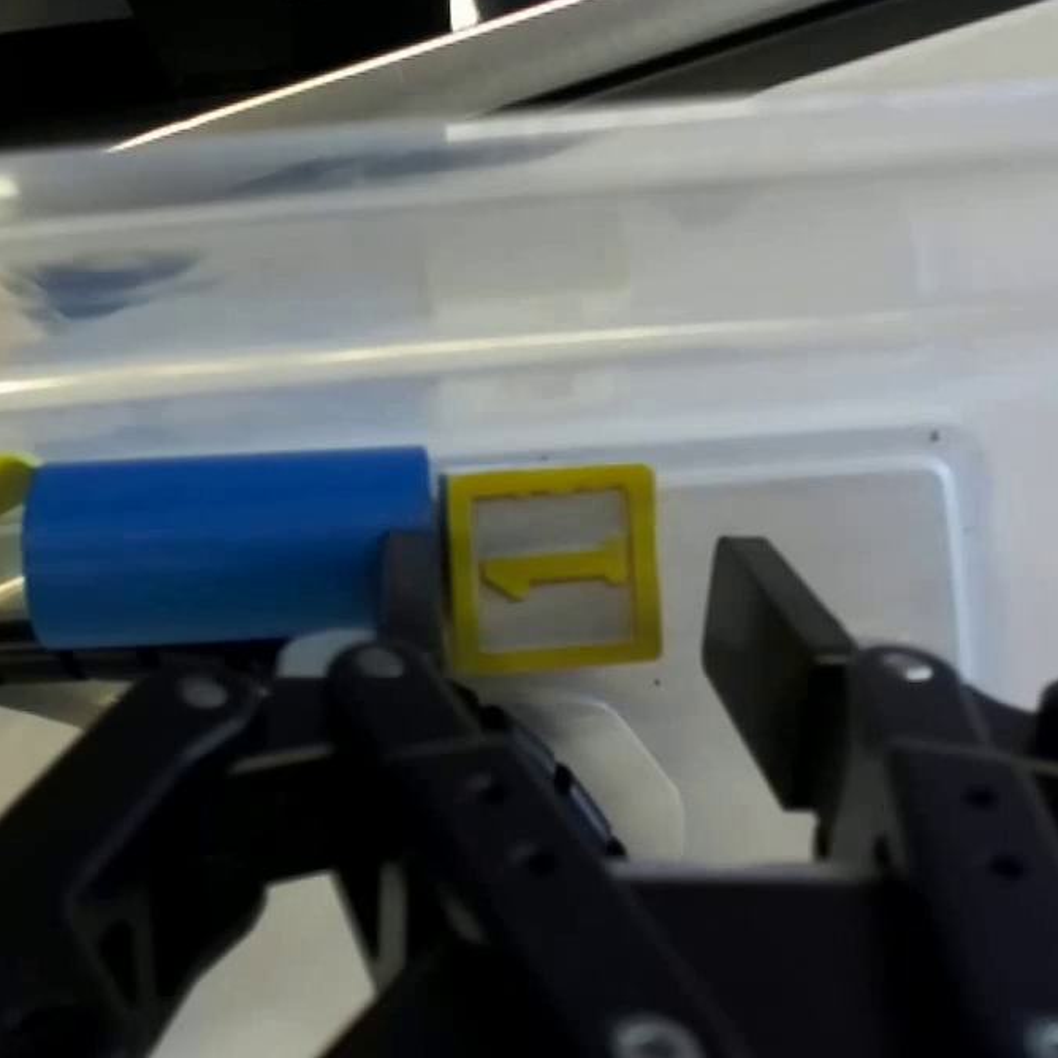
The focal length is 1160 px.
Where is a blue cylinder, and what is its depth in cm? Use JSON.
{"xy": [206, 548], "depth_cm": 16.8}
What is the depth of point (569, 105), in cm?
25.6
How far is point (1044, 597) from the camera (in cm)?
20.2
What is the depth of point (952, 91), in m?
0.200
